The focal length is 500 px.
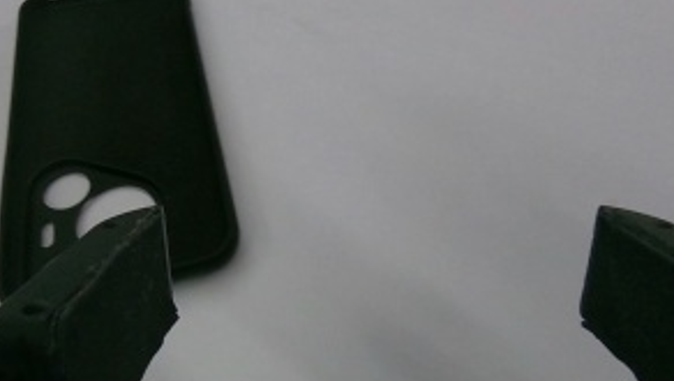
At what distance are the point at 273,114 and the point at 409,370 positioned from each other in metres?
0.12

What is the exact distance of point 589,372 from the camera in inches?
6.18

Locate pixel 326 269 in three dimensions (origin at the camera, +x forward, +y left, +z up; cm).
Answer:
(17.5, 0.4, -2.8)

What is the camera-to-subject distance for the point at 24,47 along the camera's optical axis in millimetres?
232

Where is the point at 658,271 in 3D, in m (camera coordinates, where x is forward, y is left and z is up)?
(0.078, -0.050, -0.013)

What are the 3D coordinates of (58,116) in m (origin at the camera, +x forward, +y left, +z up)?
(0.210, 0.118, 0.031)

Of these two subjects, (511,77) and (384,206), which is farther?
(511,77)

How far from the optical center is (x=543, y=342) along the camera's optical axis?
16.2 cm

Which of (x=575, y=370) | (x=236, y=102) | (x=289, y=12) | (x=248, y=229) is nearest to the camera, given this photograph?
(x=575, y=370)

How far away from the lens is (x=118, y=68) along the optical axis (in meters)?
0.23

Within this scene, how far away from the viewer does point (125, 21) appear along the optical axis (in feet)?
0.79

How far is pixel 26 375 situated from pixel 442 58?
20.6 cm

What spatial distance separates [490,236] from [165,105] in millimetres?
143

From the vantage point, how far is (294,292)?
0.17 m

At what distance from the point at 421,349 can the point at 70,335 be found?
0.391 feet

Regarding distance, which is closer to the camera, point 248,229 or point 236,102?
point 248,229

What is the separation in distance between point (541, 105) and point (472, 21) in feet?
0.19

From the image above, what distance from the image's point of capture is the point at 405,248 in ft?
0.59

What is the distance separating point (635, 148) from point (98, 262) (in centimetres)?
20.4

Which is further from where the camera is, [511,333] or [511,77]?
[511,77]

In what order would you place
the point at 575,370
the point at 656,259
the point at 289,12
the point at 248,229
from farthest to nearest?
the point at 289,12 > the point at 248,229 > the point at 575,370 > the point at 656,259

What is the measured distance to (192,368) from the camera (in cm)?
15.7

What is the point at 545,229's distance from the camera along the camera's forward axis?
0.18 meters
